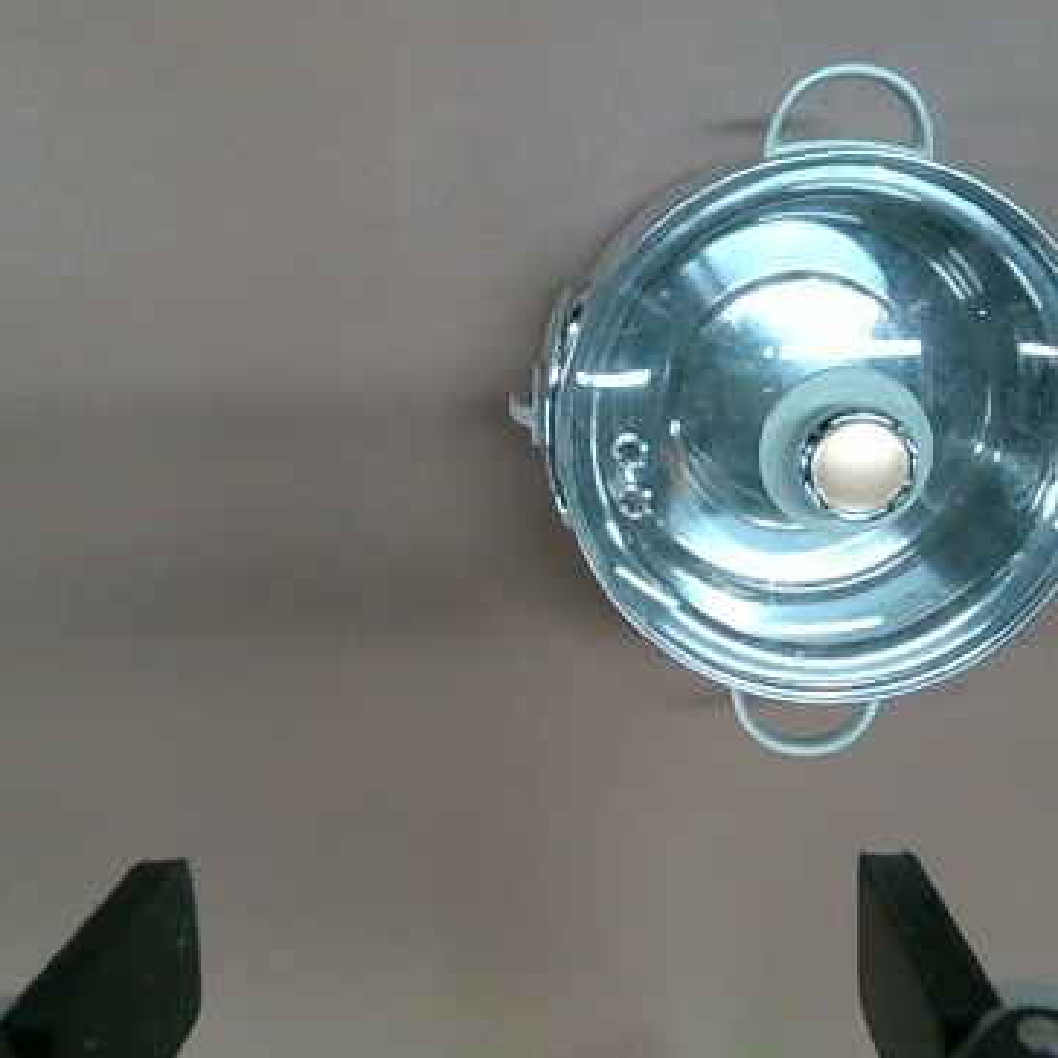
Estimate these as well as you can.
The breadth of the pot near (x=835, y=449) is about two hundred forty-two millimetres.
